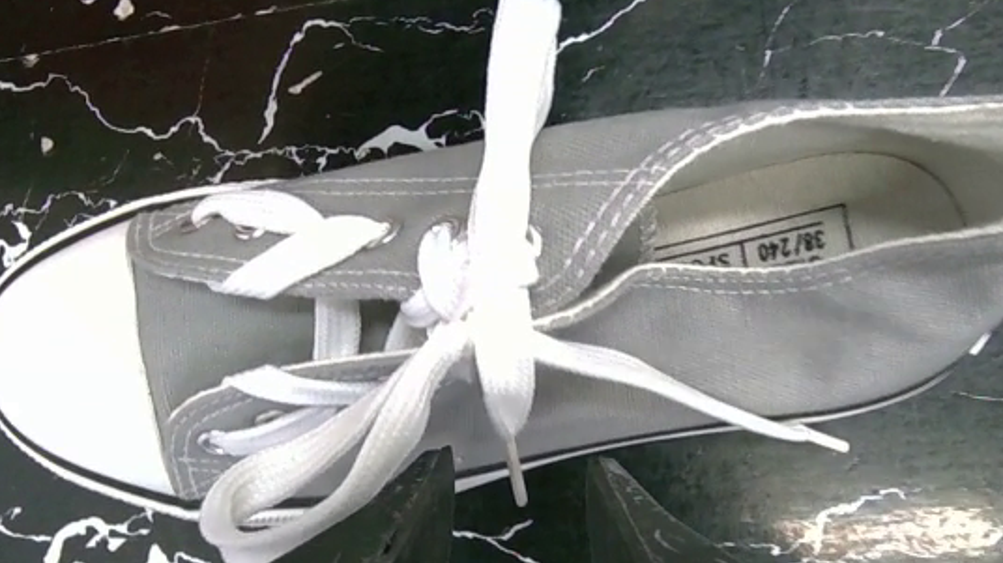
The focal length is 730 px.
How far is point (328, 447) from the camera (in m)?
0.13
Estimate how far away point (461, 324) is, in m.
0.13
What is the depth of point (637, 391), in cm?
16.2
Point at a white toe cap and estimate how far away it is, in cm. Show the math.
Location: (60, 345)
Edge pixels: (45, 254), (84, 473)
Apparent span = √((84 − 45)² + (473 − 254)²) = 222 px
Physical span ≈ 5.6 cm
Depth = focal length × physical span / apparent span = 730 × 5.6 / 222 = 18.4 cm
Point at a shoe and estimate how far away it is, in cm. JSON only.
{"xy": [234, 358], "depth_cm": 17.5}
